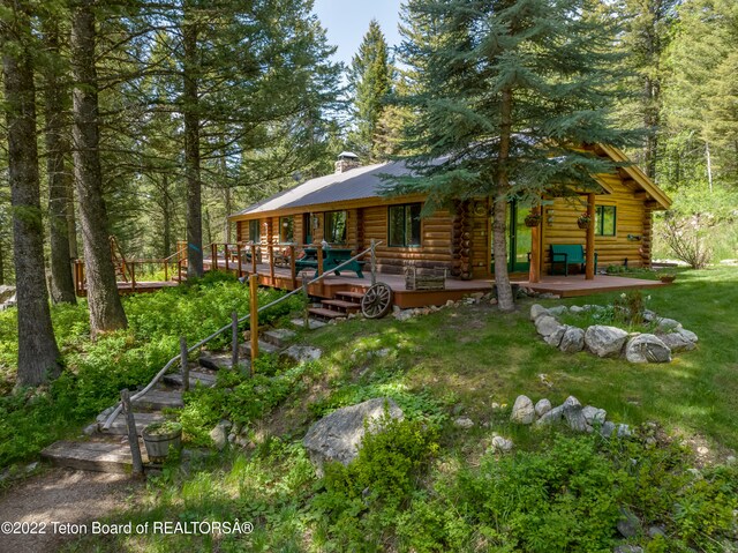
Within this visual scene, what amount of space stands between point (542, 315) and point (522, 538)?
3929 mm

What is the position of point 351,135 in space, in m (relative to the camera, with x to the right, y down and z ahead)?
(-1.29, -10.16, 31.12)

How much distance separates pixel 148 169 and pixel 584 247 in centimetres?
1101

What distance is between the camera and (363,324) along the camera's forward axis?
786 centimetres

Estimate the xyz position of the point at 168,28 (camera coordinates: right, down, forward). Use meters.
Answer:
(-3.79, -4.70, 8.17)

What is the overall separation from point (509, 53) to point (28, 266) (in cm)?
810

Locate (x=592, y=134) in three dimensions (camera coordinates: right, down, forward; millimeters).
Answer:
(3427, -2179, 6621)

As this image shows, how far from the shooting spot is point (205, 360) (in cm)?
785

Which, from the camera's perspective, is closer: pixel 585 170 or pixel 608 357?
pixel 608 357

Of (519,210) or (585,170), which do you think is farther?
(519,210)

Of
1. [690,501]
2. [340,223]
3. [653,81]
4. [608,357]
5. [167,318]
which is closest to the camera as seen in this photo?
[690,501]

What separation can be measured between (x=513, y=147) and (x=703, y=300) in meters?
4.39

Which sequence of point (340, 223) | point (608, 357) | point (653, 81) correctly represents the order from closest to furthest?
point (608, 357)
point (340, 223)
point (653, 81)

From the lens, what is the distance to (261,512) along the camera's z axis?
452 centimetres

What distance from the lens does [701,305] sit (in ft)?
24.4

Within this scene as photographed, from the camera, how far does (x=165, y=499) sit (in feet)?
15.6

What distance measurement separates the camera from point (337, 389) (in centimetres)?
608

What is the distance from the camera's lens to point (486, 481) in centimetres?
388

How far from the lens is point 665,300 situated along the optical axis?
7801 mm

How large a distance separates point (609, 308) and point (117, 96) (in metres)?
11.6

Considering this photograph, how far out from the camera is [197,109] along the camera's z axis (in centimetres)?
912

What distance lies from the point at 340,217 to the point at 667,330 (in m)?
10.7

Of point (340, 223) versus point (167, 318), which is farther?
point (340, 223)
